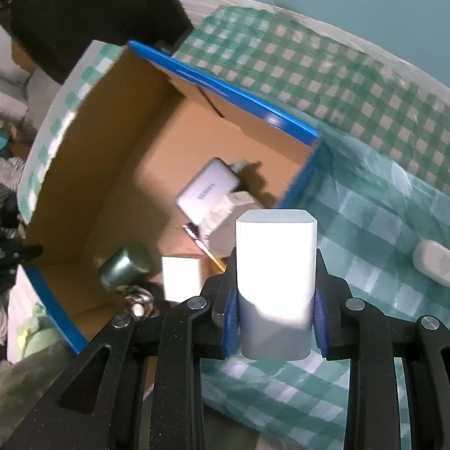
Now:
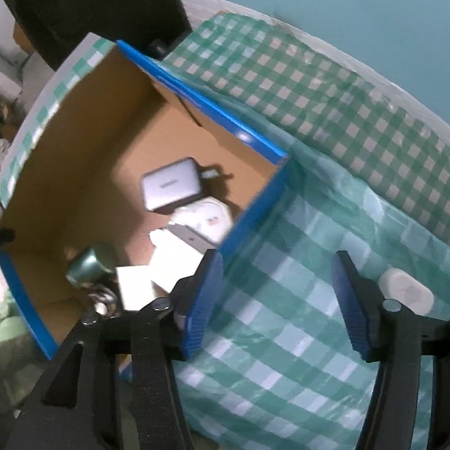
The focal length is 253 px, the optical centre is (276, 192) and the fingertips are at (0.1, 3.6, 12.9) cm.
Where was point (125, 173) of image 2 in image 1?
[149, 173]
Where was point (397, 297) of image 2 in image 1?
[432, 269]
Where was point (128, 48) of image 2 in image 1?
[141, 47]
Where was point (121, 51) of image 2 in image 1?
[134, 51]
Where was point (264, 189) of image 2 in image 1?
[302, 169]
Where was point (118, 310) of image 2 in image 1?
[156, 309]
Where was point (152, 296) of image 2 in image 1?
[197, 287]
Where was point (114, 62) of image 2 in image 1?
[127, 63]
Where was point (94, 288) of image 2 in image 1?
[130, 290]
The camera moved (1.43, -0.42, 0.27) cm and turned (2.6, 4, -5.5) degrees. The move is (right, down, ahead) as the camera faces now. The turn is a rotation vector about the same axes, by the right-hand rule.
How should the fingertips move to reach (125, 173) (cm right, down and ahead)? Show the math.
In image 1: (149, 173)
Lens distortion: too large to triangulate
Depth by eye ≈ 28.0 cm
Right of the camera ≈ -19.1 cm
Down from the camera ≈ -2.5 cm
From the fingertips = (right, down, depth) − fingertips = (-19.1, -2.5, 28.0) − (0.1, 3.6, 12.9) = (-19.2, -6.1, 15.1) cm
Between the fingers? no
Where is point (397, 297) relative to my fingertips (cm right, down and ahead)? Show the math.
In image 1: (432, 269)
Lens distortion: too large to triangulate
Depth by eye ≈ 22.3 cm
Right of the camera ≈ 12.4 cm
Down from the camera ≈ 10.8 cm
From the fingertips = (right, down, depth) − fingertips = (12.4, 10.8, 22.3) − (0.1, 3.6, 12.9) = (12.3, 7.2, 9.4) cm
Between the fingers? no
